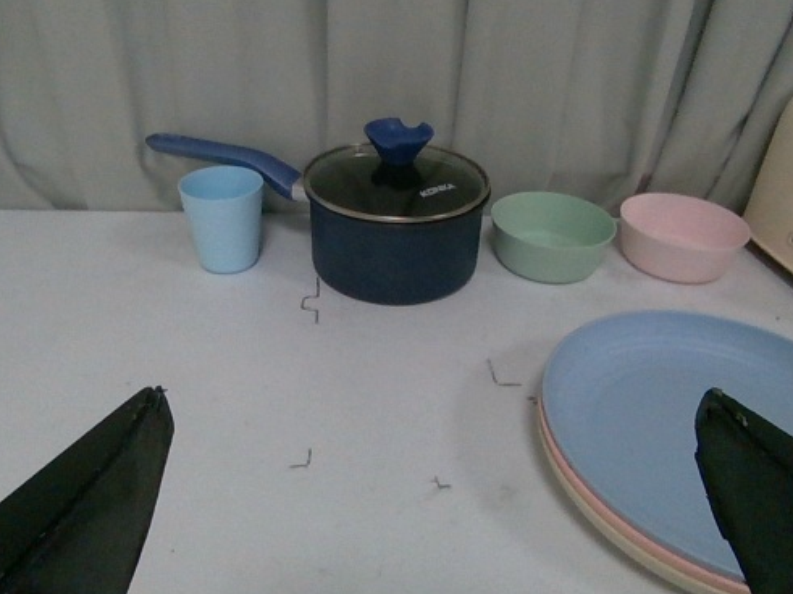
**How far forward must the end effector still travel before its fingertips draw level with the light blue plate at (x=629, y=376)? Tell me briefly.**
About 11.4 inches along the axis.

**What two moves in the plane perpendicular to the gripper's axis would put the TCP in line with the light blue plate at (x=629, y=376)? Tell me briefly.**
Shift 7.5 inches to the right and 9.6 inches down.

